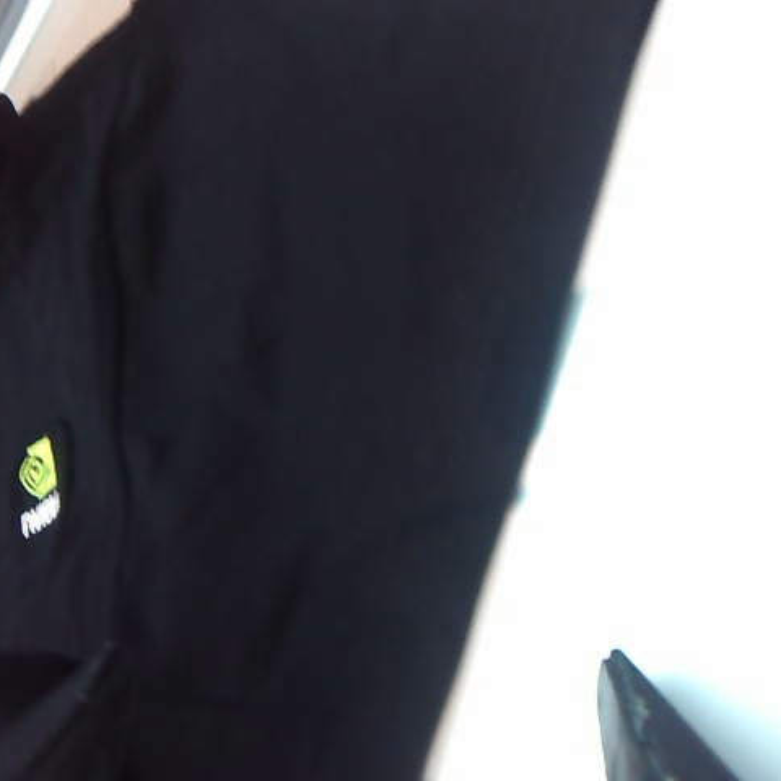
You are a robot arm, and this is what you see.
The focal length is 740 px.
If I wanted my jaws lined up with the yellow-green logo at [41, 472], how far would I slide sideways? Round it.
14 centimeters to the left
Please estimate how far the yellow-green logo at [41, 472] lies ahead of the gripper tips along its pointing axis. Round it.
approximately 15 centimeters
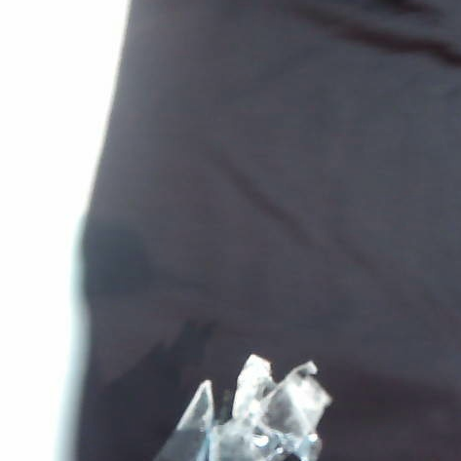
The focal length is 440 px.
If I wanted my jaws lined up with the T-shirt at [329, 211], how far would I slide sideways? Round it.
4 centimeters to the right
Please estimate how far the T-shirt at [329, 211] lies ahead of the gripper tips along its pointing axis. Round it.
approximately 14 centimeters
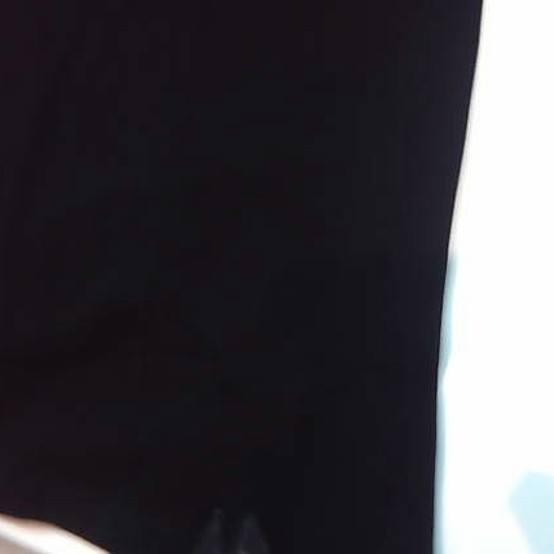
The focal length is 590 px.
If I wanted my jaws lined up with the T-shirt at [166, 259], how far would I slide sideways? Round it.
4 centimeters to the left
Please estimate how far the T-shirt at [166, 259] lies ahead of the gripper tips along its pointing axis. Round it.
approximately 14 centimeters
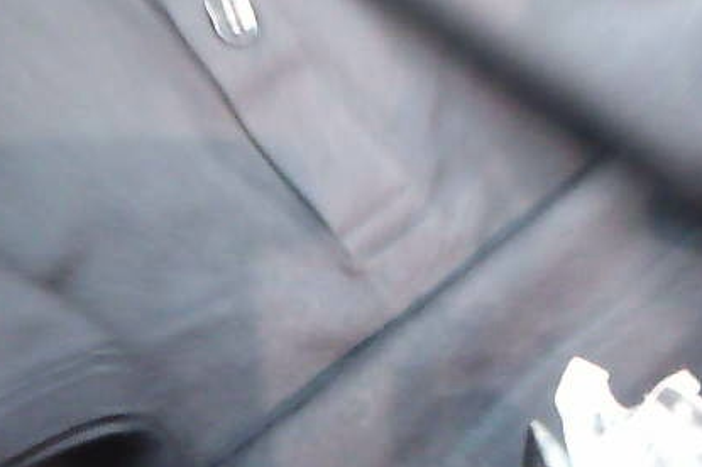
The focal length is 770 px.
If I wanted my jaws lined up with the shirt at [185, 180], how far would I slide sideways? Round it.
2 centimeters to the left
Please estimate how far the shirt at [185, 180] lies ahead of the gripper tips along its pointing axis. Round it.
approximately 9 centimeters
